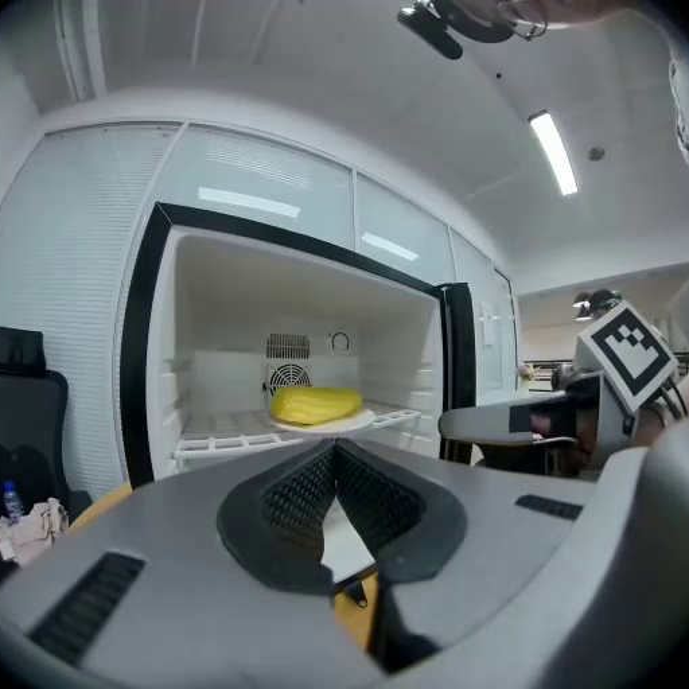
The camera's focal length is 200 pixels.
<question>How much distance separates the camera from the corn (millimeters)?</question>
<answer>228 millimeters</answer>
<question>What would you say the width of the corn is (millimeters)?</question>
<answer>43 millimeters</answer>
